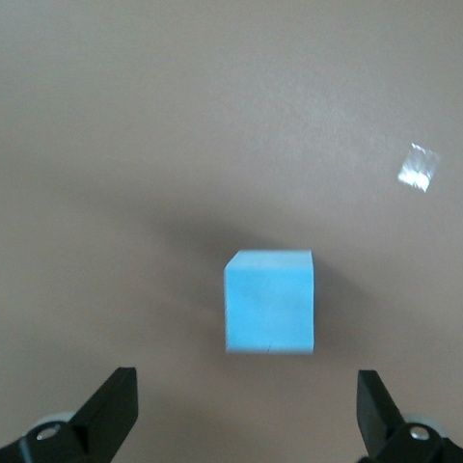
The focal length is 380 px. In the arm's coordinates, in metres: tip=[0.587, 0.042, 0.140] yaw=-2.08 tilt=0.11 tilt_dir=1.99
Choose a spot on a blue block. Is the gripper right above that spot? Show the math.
Blue block: pixel (267, 284)
Going straight down, the gripper lands at: (266, 300)
Error right in the picture ≈ 0.000 m
Error up in the picture ≈ 0.012 m
Picture right, in the arm's axes = (cos(yaw), sin(yaw)) = (cos(-2.08), sin(-2.08)) = (-0.487, -0.873)
Picture up, in the arm's axes = (-sin(yaw), cos(yaw)) = (0.873, -0.487)
Move = error right × picture right + error up × picture up = 0.000 × (-0.487, -0.873) + 0.012 × (0.873, -0.487) = (0.010, -0.006) m
New position = tip + move = (0.587, 0.042) + (0.010, -0.006) = (0.597, 0.036) m
Length of the move = √(0.010² + (-0.006)²) = 0.012 m
Lined up (within 0.02 m)? 0.012 < 0.02, so yes
